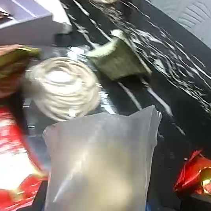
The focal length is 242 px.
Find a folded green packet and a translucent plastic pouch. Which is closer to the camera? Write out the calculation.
Folded green packet: at (118, 56), depth ≈ 25.4 cm
Translucent plastic pouch: at (101, 174), depth ≈ 10.7 cm
Depths: 10.7 < 25.4
Closer: translucent plastic pouch
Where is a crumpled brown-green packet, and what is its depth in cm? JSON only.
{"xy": [0, 68], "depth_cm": 18.9}
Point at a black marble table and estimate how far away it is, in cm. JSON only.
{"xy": [193, 91], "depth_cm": 27.8}
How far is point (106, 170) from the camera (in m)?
0.107
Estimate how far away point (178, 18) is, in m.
0.476
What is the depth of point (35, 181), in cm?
17.3
